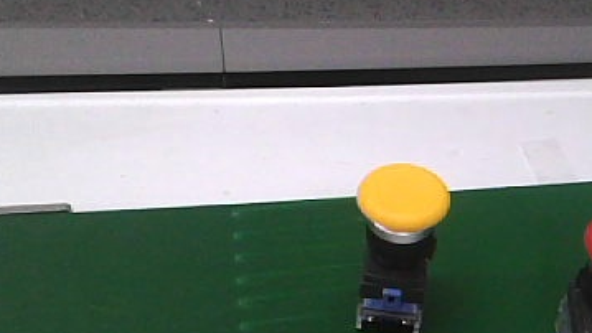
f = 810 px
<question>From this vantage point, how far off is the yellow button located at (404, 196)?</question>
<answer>The yellow button located at (404, 196) sits about 32.5 centimetres away.</answer>
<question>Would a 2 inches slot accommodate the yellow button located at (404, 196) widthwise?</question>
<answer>Yes</answer>
